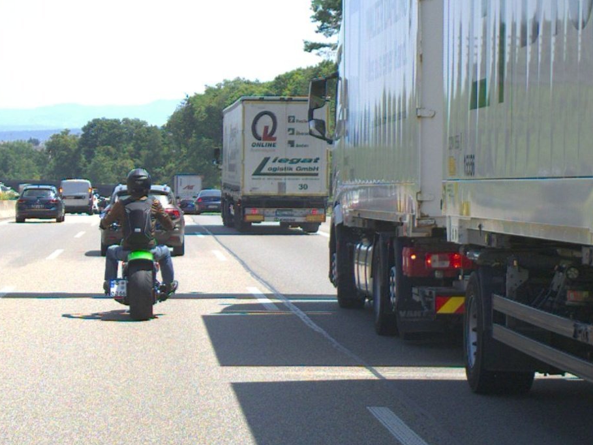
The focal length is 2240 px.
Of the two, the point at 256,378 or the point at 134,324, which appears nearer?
the point at 256,378

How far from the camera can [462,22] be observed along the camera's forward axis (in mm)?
18053

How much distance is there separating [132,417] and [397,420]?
5.65 feet

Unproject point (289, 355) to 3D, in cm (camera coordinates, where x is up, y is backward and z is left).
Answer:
(-118, -1996, 6)

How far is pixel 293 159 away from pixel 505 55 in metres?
49.4

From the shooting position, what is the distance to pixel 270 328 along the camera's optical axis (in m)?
23.6

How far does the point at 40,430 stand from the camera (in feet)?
44.9

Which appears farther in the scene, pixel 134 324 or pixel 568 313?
pixel 134 324

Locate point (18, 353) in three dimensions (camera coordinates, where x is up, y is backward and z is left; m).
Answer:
(-1.16, -19.81, 2.47)

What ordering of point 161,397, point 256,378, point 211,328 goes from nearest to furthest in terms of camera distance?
point 161,397, point 256,378, point 211,328

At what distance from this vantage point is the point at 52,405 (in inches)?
599

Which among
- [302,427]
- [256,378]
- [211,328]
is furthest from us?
[211,328]

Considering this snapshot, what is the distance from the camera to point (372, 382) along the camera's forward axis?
17297 millimetres

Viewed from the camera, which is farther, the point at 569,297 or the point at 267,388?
the point at 267,388

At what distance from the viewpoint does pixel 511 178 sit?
577 inches

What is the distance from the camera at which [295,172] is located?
6442 cm

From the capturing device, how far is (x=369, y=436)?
44.4 ft

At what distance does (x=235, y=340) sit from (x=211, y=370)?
3.56 metres

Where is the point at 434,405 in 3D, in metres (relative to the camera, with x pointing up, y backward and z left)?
(-1.25, -15.50, -0.95)

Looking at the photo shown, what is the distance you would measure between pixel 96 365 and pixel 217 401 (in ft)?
10.3

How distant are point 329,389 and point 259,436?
3156 millimetres

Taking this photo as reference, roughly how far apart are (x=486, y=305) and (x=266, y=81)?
1834 inches

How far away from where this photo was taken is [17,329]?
23081 millimetres
